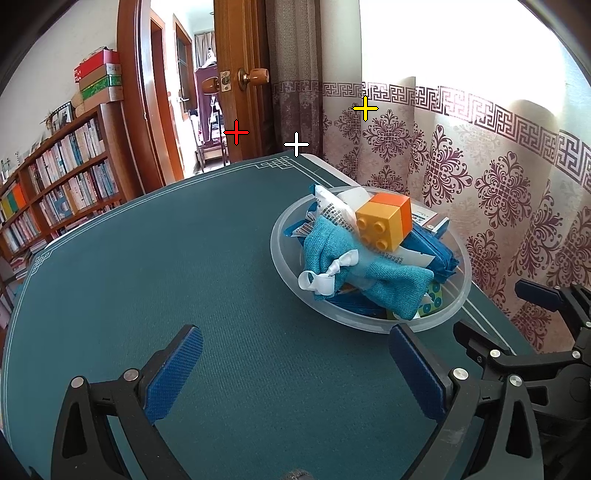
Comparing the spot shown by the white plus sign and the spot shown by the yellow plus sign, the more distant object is the spot shown by the white plus sign.
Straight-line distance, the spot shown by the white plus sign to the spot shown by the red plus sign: 14 inches.
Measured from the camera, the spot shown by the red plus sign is 20 inches away.
